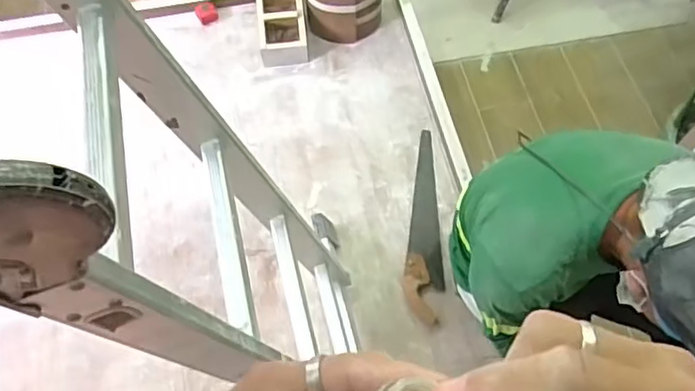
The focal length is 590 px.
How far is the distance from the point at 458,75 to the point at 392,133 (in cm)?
66.8

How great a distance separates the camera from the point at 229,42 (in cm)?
180.8

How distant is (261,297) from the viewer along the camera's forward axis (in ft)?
4.57

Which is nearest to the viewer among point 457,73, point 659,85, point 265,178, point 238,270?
point 238,270

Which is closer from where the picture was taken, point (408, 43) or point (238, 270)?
point (238, 270)

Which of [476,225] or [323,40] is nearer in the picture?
[476,225]

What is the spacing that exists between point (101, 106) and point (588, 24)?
6.946 feet

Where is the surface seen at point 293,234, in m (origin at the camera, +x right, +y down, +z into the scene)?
(-0.097, 0.070, 1.064)

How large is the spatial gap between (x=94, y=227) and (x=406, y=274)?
1.18 metres

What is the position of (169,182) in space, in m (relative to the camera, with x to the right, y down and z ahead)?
(-0.493, -0.036, 1.644)

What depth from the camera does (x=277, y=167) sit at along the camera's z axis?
160.5 centimetres

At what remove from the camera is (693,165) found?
2.697 feet

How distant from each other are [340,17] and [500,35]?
0.83 m

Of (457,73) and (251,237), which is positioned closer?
(251,237)

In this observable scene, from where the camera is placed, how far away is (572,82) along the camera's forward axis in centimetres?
208.4

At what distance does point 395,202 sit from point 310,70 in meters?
0.51

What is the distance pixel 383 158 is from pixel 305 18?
0.49 meters

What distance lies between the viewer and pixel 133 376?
1400mm

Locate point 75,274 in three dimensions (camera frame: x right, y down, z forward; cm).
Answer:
(-17.2, 5.0, 37.8)

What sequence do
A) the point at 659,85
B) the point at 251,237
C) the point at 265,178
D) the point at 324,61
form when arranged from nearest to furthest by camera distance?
the point at 265,178 → the point at 251,237 → the point at 324,61 → the point at 659,85

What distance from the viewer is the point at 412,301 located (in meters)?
1.42

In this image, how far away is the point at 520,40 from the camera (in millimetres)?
2291

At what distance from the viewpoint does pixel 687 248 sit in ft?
2.35
